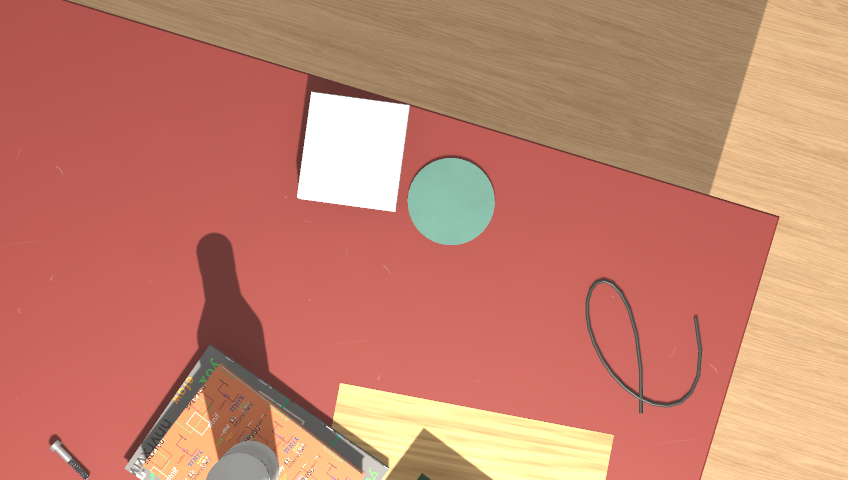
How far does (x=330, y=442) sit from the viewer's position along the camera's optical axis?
1.808 m

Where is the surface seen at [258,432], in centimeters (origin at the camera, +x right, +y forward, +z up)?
(-16.9, 178.0, -19.7)

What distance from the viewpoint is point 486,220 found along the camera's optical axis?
182.3 centimetres

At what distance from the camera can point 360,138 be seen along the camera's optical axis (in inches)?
70.18

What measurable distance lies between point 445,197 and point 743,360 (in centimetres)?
105.3

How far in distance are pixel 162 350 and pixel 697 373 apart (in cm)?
56.1

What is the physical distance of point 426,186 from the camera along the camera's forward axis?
5.982 ft

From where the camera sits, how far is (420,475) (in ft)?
5.968

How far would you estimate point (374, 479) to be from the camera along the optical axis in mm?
1807

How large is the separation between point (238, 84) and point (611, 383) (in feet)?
1.647

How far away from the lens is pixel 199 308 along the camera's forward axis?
182.5 centimetres

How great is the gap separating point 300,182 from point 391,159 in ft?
0.315

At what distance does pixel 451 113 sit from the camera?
273.4 cm

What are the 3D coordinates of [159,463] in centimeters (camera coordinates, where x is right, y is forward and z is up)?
(-27.1, 178.0, -22.9)
